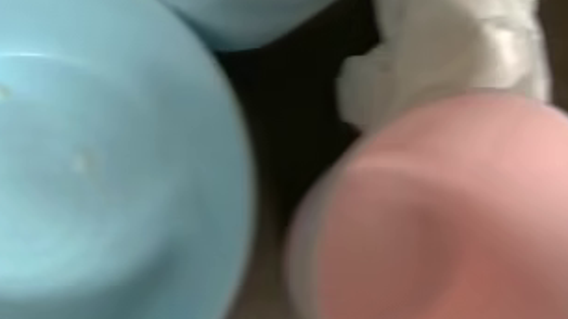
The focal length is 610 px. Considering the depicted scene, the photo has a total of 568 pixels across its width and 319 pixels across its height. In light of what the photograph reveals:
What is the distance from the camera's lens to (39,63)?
0.19 metres

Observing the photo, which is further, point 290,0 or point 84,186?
point 84,186

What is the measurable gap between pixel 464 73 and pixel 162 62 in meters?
0.10

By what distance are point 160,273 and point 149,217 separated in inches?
0.70

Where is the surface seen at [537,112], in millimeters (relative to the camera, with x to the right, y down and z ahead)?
(55, -10, 125)

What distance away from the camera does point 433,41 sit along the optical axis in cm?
18.9

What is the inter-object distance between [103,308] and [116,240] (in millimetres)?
20

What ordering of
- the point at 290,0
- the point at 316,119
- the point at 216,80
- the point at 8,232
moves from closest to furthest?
the point at 290,0 < the point at 216,80 < the point at 8,232 < the point at 316,119

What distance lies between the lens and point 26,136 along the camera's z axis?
0.18 metres

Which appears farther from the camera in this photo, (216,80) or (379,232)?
(379,232)

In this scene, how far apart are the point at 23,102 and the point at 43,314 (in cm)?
6.1

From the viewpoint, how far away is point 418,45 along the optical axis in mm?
188

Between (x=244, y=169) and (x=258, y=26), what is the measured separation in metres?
0.04

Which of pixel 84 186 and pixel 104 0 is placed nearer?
pixel 104 0

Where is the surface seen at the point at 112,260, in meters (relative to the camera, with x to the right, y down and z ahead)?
(-0.050, 0.030, 0.185)

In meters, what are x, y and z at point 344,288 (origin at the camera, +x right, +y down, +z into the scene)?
(0.019, 0.040, 0.188)

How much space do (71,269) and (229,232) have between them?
57 millimetres

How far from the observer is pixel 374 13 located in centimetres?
21.2

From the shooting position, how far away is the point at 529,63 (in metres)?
0.20

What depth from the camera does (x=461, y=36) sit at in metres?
0.19

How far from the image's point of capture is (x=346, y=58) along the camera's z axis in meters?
0.21

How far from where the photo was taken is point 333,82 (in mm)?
206

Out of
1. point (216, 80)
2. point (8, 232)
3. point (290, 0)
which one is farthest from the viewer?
point (8, 232)
